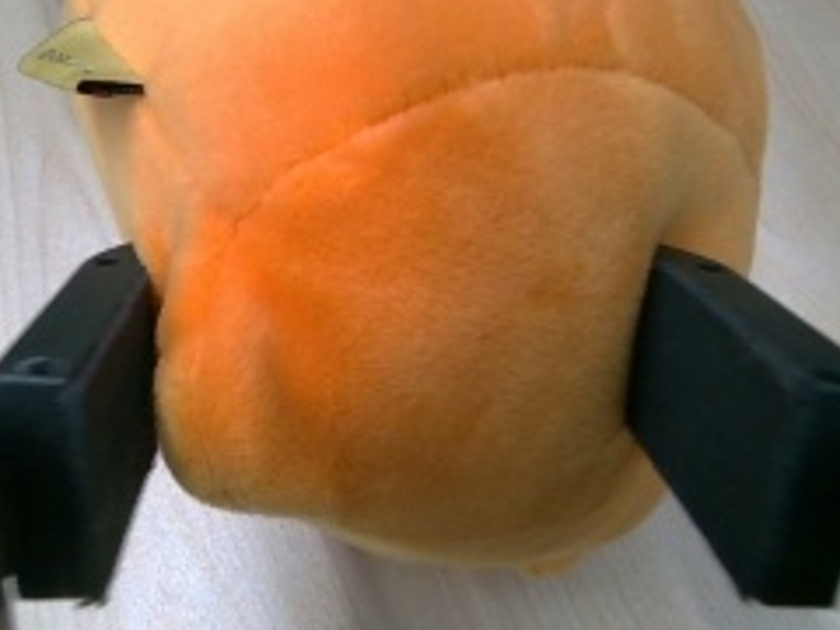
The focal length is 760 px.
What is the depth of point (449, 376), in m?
0.076
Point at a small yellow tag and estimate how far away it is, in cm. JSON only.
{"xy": [71, 61], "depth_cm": 9.1}
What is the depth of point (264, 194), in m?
0.075
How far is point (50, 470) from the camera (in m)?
0.068
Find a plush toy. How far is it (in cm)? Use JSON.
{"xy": [407, 1], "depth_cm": 7.7}
